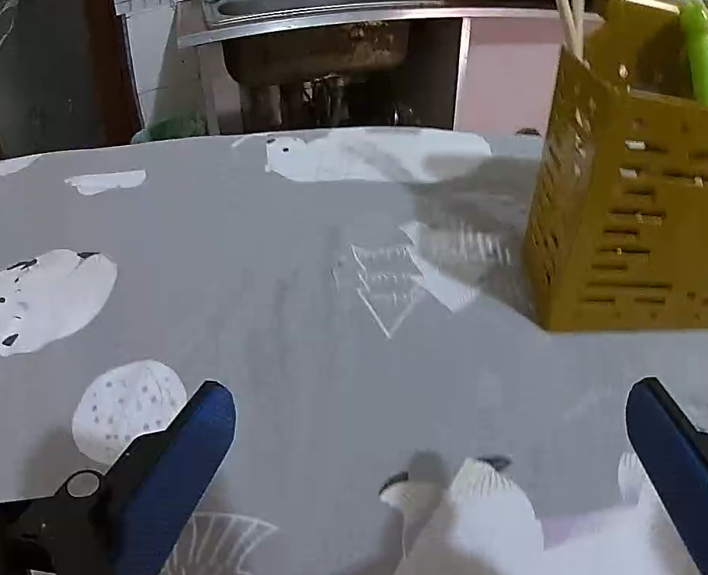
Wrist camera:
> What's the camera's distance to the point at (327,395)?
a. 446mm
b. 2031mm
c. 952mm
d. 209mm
d.
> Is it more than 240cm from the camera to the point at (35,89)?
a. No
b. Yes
a.
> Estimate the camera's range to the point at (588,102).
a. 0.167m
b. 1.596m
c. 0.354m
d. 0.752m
a.
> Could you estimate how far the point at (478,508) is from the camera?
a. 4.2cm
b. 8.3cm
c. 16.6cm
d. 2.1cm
c.
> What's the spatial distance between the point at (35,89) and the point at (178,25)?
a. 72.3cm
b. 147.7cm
a.
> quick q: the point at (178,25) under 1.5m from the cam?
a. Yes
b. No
a.
